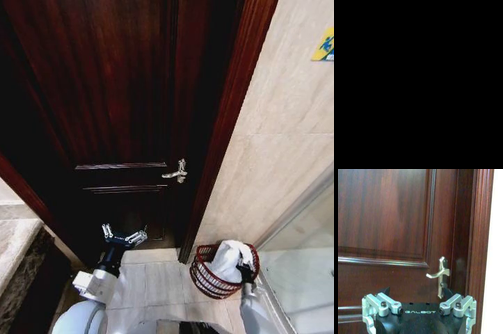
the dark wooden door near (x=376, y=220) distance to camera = 41.9cm
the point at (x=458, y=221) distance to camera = 52.2cm
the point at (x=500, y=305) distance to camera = 54.1cm
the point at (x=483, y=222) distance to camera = 46.0cm
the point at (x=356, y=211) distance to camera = 39.2cm
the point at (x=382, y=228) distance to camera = 42.9cm
